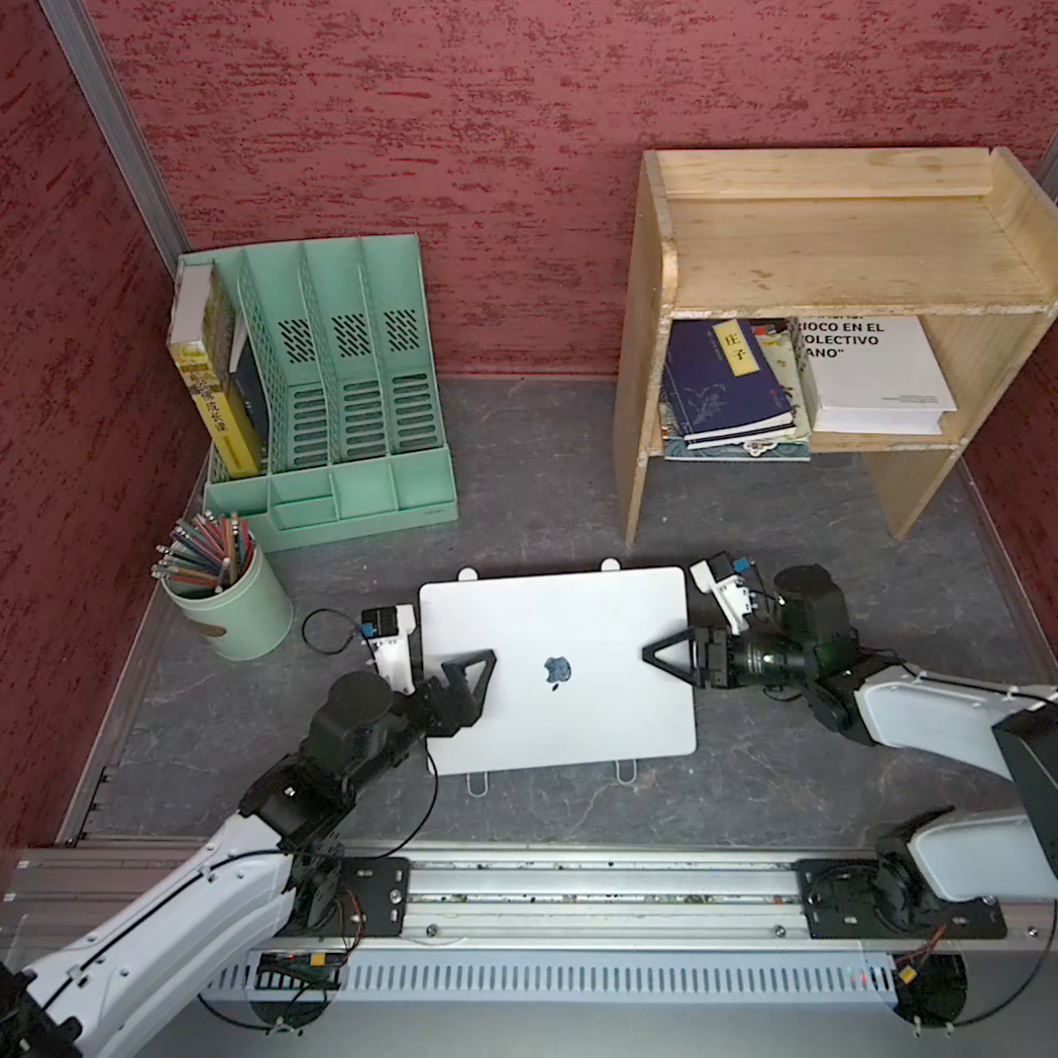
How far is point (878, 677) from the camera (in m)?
0.654
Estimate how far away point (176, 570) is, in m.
0.828
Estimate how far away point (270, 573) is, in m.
0.913
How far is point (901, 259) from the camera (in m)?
0.752
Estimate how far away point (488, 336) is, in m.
1.202
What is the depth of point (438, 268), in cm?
108.8
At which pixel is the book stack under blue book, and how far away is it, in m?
(797, 447), 0.863 m
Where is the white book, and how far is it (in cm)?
(866, 374), 89.4 cm
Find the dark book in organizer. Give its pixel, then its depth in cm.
(246, 374), 101.5 cm
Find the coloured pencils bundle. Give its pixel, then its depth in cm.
(204, 553), 86.5 cm
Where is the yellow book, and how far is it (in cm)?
(191, 323), 91.3 cm
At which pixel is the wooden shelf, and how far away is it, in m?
(985, 254), 0.758 m
